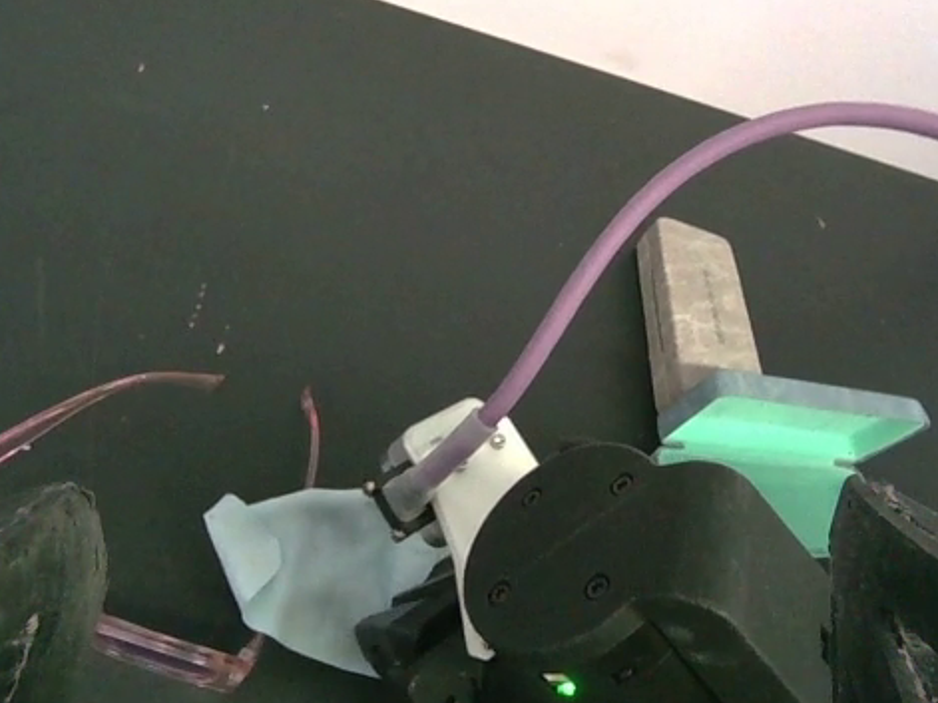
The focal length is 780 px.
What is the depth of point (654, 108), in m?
0.75
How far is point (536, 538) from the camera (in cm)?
18.7
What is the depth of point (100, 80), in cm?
50.8
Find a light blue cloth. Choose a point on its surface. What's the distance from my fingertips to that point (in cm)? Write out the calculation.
Where the fingertips would meet: pixel (470, 526), depth ≈ 9.6 cm
Light blue cloth: pixel (311, 560), depth ≈ 34.8 cm
Ahead = object depth - fingertip depth = 34.8 - 9.6 = 25.2 cm
Right of the fingertips ≈ -7.0 cm
Down from the fingertips ≈ 10.3 cm
Total distance = √(ahead² + right² + down²) = √(25.2² + (-7.0)² + 10.3²) = 28.1 cm
